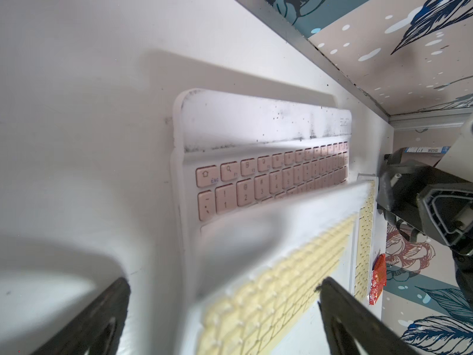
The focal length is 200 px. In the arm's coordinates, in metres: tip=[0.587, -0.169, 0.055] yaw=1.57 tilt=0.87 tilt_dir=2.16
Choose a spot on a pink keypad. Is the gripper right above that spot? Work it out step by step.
Pink keypad: pixel (225, 193)
Going straight down, the gripper lands at: (187, 264)
Offset right in the picture: about 0.016 m
Offset up in the picture: about 0.040 m
Picture right, in the arm's axes = (cos(yaw), sin(yaw)) = (cos(1.57), sin(1.57)) = (0.001, 1.000)
Picture up, in the arm's axes = (-sin(yaw), cos(yaw)) = (-1.000, 0.001)
Move = offset right * picture right + offset up * picture up = 0.016 * (0.001, 1.000) + 0.040 * (-1.000, 0.001) = (-0.040, 0.016) m
Goal = tip + move = (0.587, -0.169) + (-0.040, 0.016) = (0.547, -0.153) m
Length of the move = sqrt((-0.040)^2 + 0.016^2) = 0.043 m
Lined up (within 0.02 m)? 0.043 >= 0.02, so no
